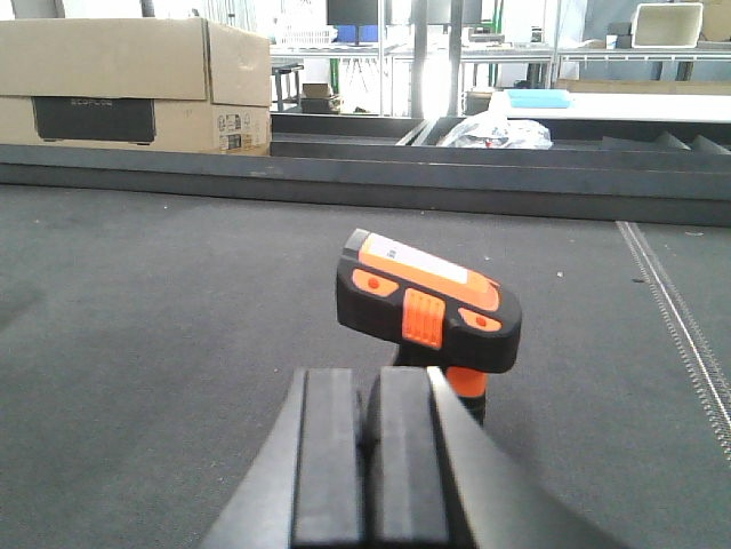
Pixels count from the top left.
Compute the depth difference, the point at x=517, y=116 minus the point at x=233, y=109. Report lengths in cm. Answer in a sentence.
The point at x=517, y=116 is more remote from the camera than the point at x=233, y=109 by 89.1 cm.
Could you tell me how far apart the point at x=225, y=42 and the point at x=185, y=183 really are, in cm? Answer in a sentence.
The distance separating the point at x=225, y=42 and the point at x=185, y=183 is roughly 26.1 cm.
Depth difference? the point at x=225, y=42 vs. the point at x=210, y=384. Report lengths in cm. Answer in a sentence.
The depth of the point at x=225, y=42 exceeds that of the point at x=210, y=384 by 50.3 cm.
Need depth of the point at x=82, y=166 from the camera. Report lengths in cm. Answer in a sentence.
The depth of the point at x=82, y=166 is 104.4 cm.
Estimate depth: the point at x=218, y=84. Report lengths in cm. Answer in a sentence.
The point at x=218, y=84 lies at roughly 100.7 cm from the camera.
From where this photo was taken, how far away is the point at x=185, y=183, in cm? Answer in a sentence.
As far as I can tell, the point at x=185, y=183 is 102.3 cm from the camera.
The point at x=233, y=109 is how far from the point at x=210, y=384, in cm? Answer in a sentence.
Taking depth into account, the point at x=210, y=384 and the point at x=233, y=109 are 69.3 cm apart.
